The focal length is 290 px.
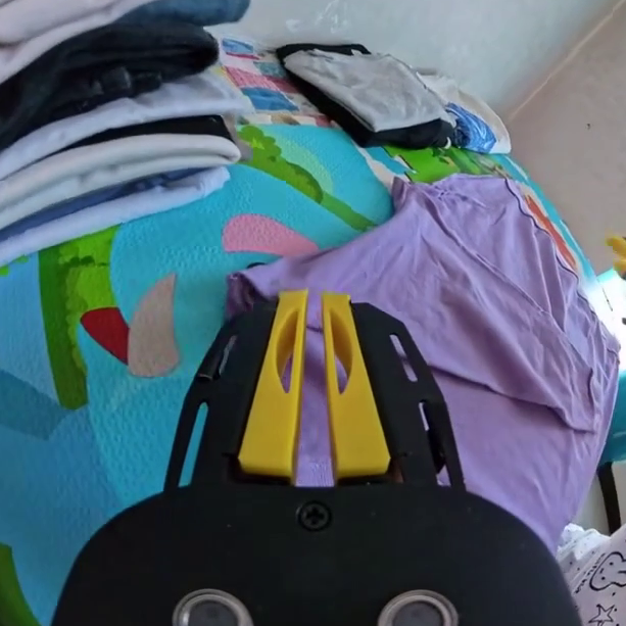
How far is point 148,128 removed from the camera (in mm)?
142

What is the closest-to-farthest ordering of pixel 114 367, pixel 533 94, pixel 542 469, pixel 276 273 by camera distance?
pixel 114 367 < pixel 276 273 < pixel 542 469 < pixel 533 94

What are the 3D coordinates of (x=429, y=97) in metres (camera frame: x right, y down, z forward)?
(0.228, -0.417, 0.434)

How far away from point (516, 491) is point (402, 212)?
0.338m

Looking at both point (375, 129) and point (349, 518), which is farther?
point (375, 129)

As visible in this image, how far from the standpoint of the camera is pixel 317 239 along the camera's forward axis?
0.268m

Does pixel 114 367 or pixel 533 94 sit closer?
pixel 114 367

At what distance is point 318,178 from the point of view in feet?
1.005

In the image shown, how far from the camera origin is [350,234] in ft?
0.947

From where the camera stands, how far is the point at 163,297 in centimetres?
19.1

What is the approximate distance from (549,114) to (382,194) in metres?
1.739

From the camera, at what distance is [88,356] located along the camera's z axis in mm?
154

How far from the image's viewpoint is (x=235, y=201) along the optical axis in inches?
9.76

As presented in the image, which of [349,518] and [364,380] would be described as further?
[364,380]

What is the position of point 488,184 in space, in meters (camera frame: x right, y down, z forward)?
(0.364, -0.259, 0.487)

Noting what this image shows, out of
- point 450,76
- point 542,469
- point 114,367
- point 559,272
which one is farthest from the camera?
point 450,76

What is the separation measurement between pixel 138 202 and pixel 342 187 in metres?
0.223

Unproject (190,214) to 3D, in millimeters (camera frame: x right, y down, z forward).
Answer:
(-106, -83, 226)

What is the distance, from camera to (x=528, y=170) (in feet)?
4.261

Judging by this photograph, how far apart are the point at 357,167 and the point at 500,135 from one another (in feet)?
2.191

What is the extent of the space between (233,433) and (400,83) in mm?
619

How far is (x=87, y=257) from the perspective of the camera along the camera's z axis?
0.176m

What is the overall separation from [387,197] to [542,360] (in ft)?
1.040
